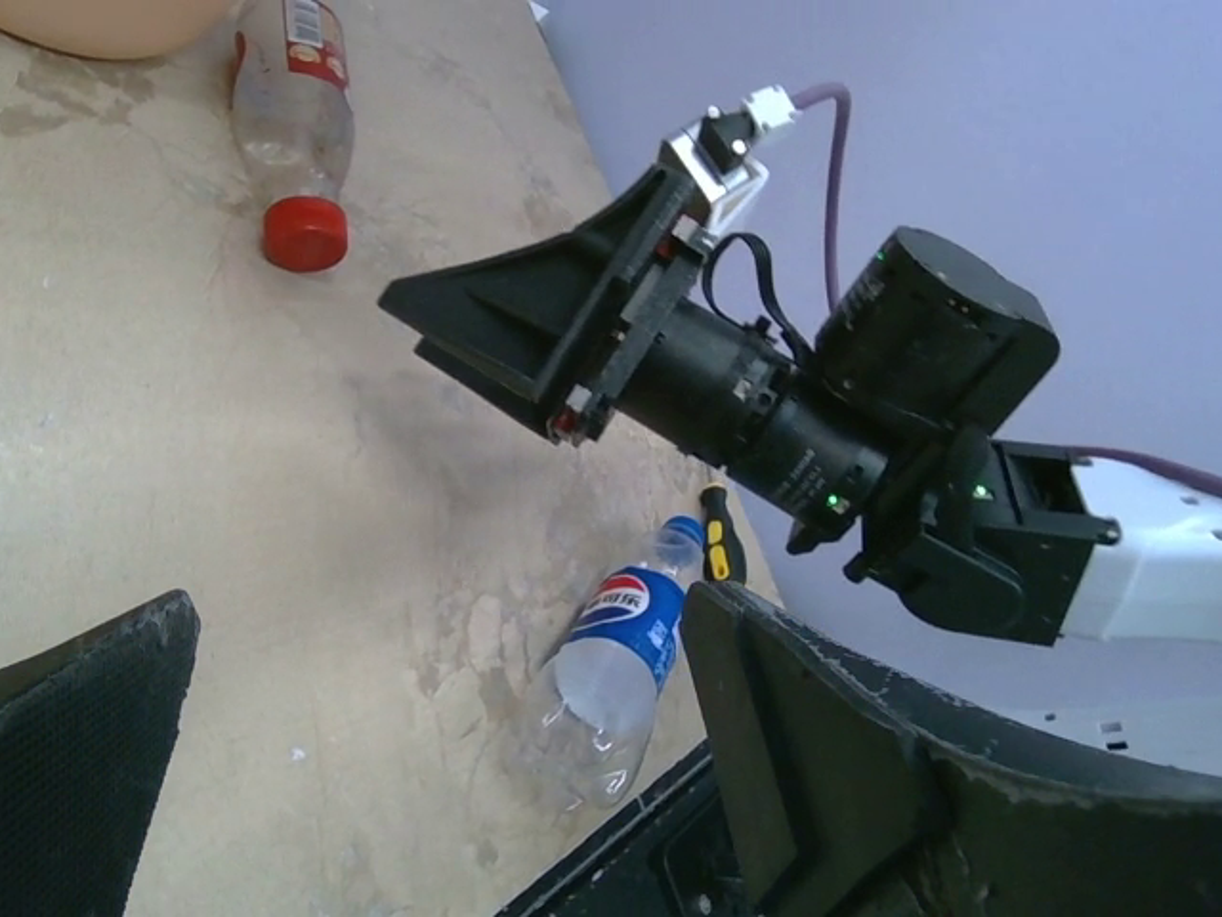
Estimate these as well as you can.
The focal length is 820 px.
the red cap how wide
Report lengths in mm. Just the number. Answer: 39
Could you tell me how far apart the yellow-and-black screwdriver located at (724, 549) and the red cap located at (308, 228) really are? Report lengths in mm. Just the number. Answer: 392
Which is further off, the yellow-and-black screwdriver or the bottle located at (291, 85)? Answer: yellow-and-black screwdriver
